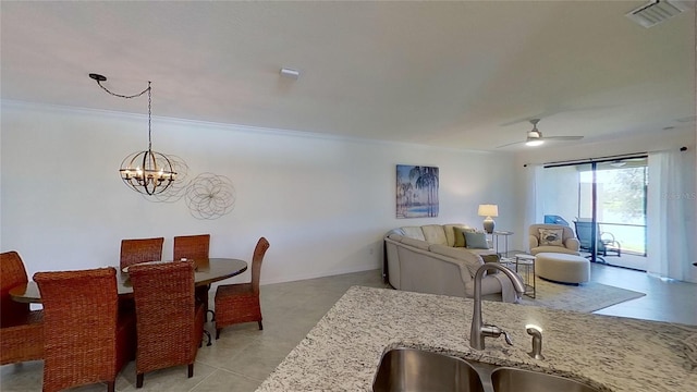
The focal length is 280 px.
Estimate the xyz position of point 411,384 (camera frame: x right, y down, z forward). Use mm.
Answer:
(226, 682, 1011)

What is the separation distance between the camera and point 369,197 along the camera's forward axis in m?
5.48

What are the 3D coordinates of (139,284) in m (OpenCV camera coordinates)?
(-1.53, 0.65, 2.05)

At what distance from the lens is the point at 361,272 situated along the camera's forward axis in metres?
5.29

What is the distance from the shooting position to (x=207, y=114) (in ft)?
12.4

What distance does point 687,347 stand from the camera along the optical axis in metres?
0.99

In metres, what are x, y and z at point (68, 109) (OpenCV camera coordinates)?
(-3.51, -1.08, 3.50)

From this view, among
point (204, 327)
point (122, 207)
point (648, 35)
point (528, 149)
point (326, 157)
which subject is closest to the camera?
point (648, 35)

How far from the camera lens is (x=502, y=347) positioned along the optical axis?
1006 mm

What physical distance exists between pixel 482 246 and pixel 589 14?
4.42 m

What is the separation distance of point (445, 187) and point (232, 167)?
4.51 meters

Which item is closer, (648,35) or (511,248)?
(648,35)

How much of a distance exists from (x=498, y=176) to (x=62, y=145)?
816cm

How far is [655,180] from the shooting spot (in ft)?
16.0

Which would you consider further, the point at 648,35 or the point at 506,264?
the point at 506,264

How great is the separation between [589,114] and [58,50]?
5.72m

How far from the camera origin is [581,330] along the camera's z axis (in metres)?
1.14

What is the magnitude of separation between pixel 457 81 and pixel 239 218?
359 centimetres

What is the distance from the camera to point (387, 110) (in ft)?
11.7

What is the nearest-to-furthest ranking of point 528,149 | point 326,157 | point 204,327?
point 204,327, point 326,157, point 528,149

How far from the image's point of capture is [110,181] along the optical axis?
3.74 meters

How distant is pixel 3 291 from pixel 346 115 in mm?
3667

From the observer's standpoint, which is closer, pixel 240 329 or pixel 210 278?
pixel 210 278
